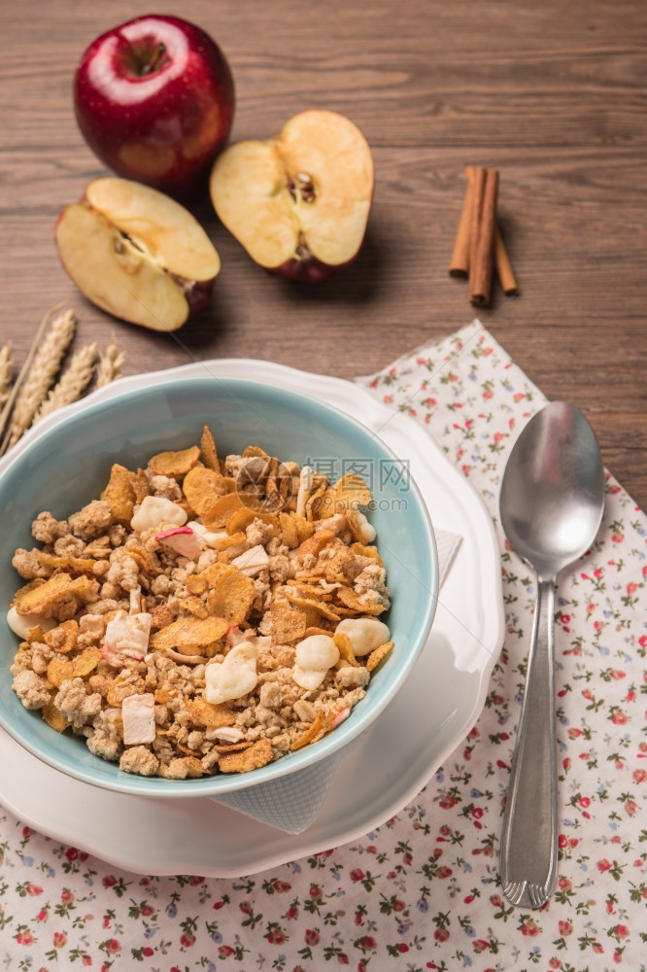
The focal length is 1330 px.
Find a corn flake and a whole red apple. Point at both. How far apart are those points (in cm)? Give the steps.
Corn flake: at (53, 593), depth ≈ 45.4 cm
Whole red apple: at (155, 102), depth ≈ 55.7 cm
Gap across the image ≈ 19.9 cm
Depth gap = 55.7 − 45.4 = 10.3 cm
Distance = √(gap across the image² + depth gap²) = √(19.9² + 10.3²) = 22.4 cm
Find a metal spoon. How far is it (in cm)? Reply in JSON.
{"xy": [546, 545], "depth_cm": 51.9}
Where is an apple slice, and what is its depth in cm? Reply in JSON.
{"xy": [297, 194], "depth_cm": 57.2}
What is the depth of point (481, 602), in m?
0.493
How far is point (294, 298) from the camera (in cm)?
58.2
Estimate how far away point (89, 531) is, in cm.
47.7
